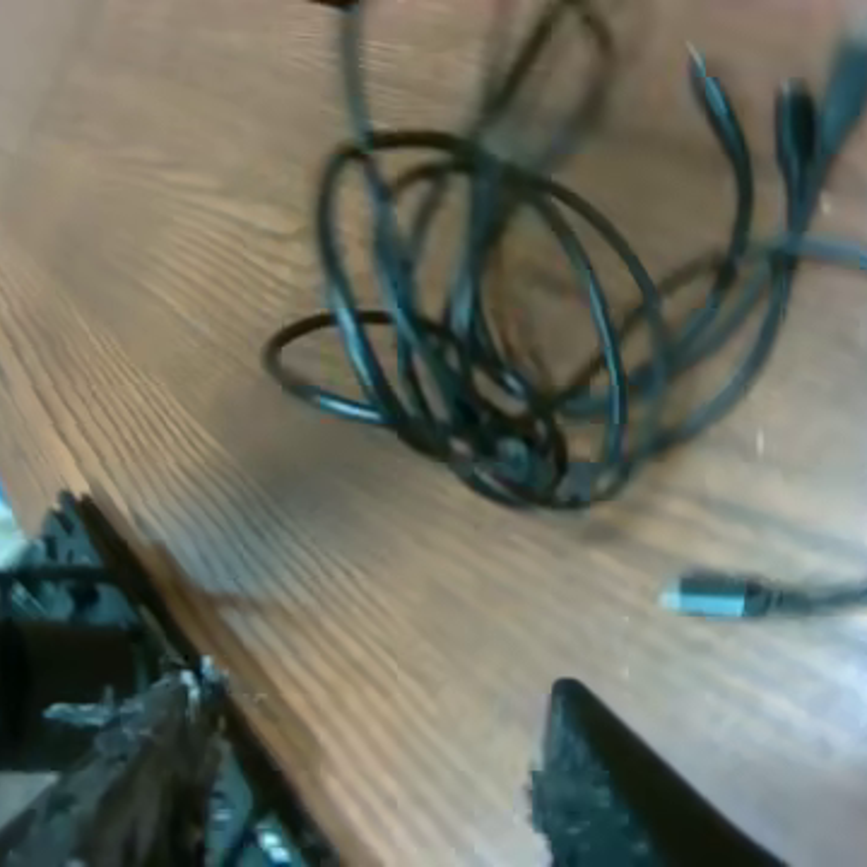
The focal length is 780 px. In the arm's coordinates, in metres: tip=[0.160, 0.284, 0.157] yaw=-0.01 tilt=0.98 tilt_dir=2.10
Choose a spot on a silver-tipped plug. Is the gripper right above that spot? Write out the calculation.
Silver-tipped plug: pixel (711, 593)
Where the gripper would land: (756, 720)
Error right in the picture ≈ -0.007 m
Error up in the picture ≈ 0.036 m
Picture right, in the arm's axes = (cos(yaw), sin(yaw)) = (cos(-0.01), sin(-0.01)) = (1.000, -0.010)
Picture up, in the arm's axes = (-sin(yaw), cos(yaw)) = (0.010, 1.000)
Move = error right · picture right + error up · picture up = -0.007 · (1.000, -0.010) + 0.036 · (0.010, 1.000) = (-0.007, 0.036) m
New position = tip + move = (0.160, 0.284) + (-0.007, 0.036) = (0.153, 0.320) m
Distance to move = √((-0.007)² + 0.036²) = 0.037 m
Lined up (within 0.02 m)? 0.037 ≥ 0.02, so no
